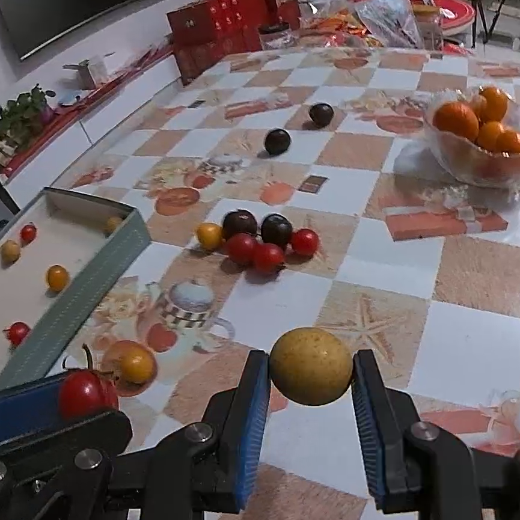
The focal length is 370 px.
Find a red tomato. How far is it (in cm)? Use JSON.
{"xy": [306, 243], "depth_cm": 25.7}
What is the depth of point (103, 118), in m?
1.744
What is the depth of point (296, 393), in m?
0.110
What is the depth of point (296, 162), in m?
0.350
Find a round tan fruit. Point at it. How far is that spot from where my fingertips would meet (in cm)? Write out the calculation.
Where the fingertips would meet: pixel (311, 372), depth ≈ 12.9 cm
Round tan fruit: pixel (309, 365), depth ≈ 10.8 cm
Forward = object depth − fingertip depth = 10.8 − 12.9 = -2.1 cm
Right of the fingertips ≈ -0.1 cm
Down from the fingertips ≈ -0.8 cm
Total distance = √(forward² + right² + down²) = √((-2.1)² + (-0.1)² + (-0.8)²) = 2.2 cm
